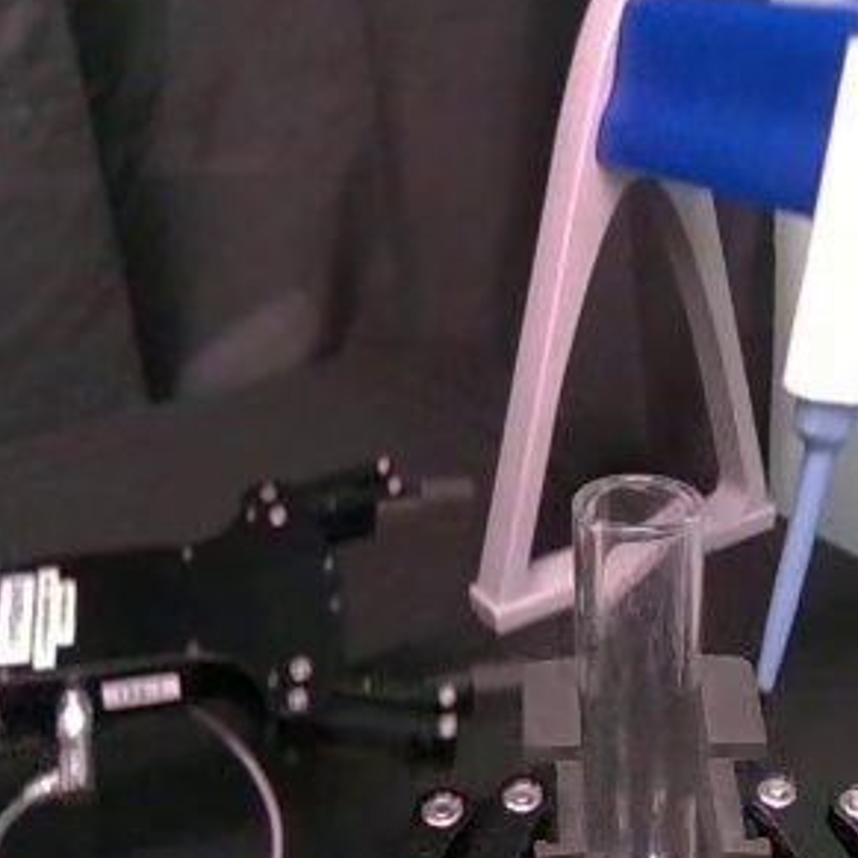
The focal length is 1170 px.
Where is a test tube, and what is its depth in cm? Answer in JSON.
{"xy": [647, 762], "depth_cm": 14.3}
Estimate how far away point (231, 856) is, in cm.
40.6
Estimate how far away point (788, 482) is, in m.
0.99
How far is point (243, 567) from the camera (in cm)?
35.6
